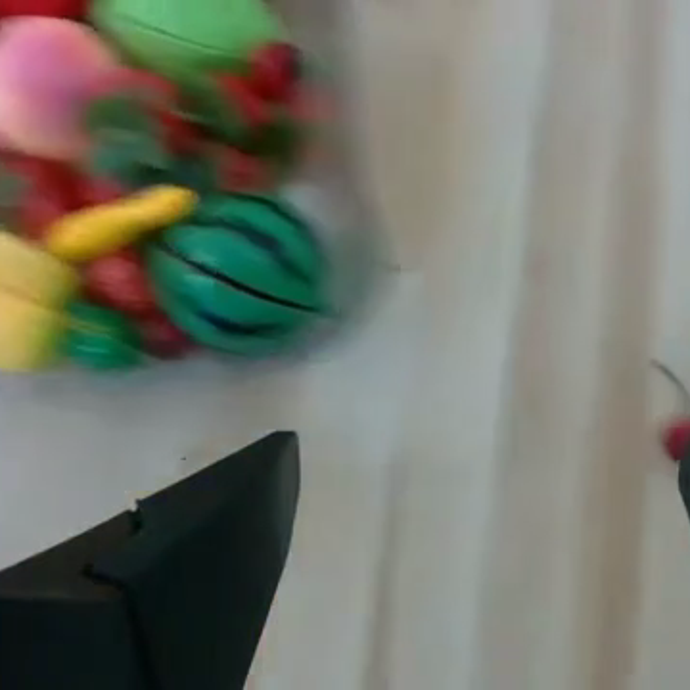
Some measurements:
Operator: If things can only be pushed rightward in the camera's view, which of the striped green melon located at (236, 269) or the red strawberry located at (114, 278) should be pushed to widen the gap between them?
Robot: the striped green melon
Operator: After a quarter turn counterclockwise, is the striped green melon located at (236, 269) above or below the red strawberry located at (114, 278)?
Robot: above
